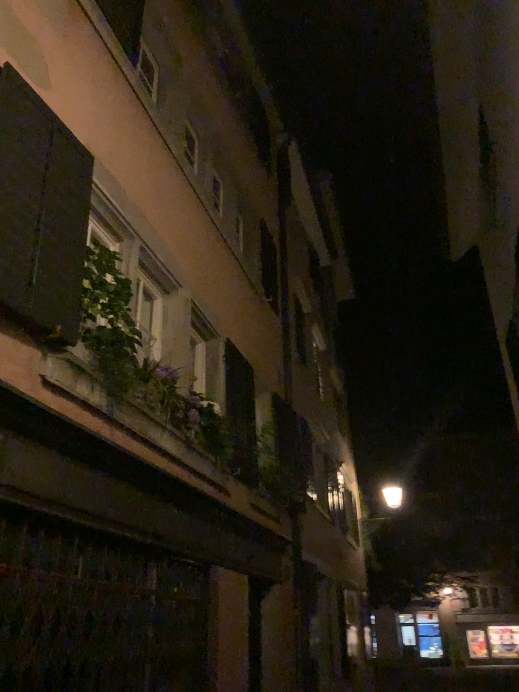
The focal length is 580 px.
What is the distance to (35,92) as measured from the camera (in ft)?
10.7

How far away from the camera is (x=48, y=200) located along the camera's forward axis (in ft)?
10.3

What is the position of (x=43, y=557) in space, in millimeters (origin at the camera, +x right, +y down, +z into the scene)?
(-1103, 1118, 2963)

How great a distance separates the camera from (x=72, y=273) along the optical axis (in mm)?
3195

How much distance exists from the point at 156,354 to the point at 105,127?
1870 millimetres

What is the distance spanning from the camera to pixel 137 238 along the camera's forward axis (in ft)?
14.9

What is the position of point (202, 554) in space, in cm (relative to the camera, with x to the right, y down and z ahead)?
(-44, 170, 455)

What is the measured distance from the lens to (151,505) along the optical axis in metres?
3.78

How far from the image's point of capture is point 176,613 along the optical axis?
4.07 meters

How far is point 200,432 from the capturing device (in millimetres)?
4566

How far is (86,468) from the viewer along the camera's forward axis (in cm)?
313

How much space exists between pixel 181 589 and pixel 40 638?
1.61m

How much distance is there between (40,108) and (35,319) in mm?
1273

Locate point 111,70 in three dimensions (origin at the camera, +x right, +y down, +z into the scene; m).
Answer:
(-1.17, -2.13, 4.59)

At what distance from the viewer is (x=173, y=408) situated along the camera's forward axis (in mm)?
4219
